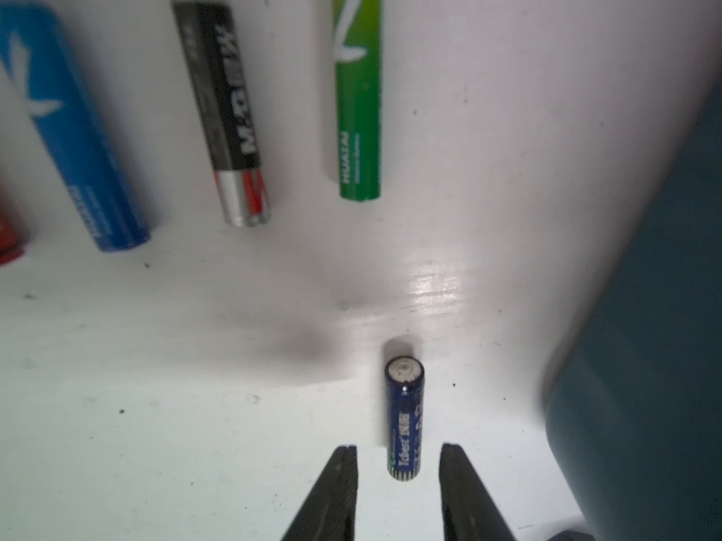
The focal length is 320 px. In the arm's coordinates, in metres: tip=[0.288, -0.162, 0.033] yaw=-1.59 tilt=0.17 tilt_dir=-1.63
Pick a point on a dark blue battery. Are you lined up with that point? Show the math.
Dark blue battery: pixel (404, 418)
Going straight down, the gripper lands at: (396, 420)
Error right in the picture ~ 0.002 m
Error up in the picture ~ 0.000 m
Picture right, in the arm's axes = (cos(yaw), sin(yaw)) = (cos(-1.59), sin(-1.59)) = (-0.019, -1.000)
Picture up, in the arm's axes = (-sin(yaw), cos(yaw)) = (1.000, -0.019)
Move = error right * picture right + error up * picture up = 0.002 * (-0.019, -1.000) + 0.000 * (1.000, -0.019) = (0.000, -0.002) m
Goal = tip + move = (0.288, -0.162) + (0.000, -0.002) = (0.288, -0.164) m
Length of the move = sqrt(0.000**2 + (-0.002)**2) = 0.002 m
Lined up (within 0.02 m)? 0.002 < 0.02, so yes
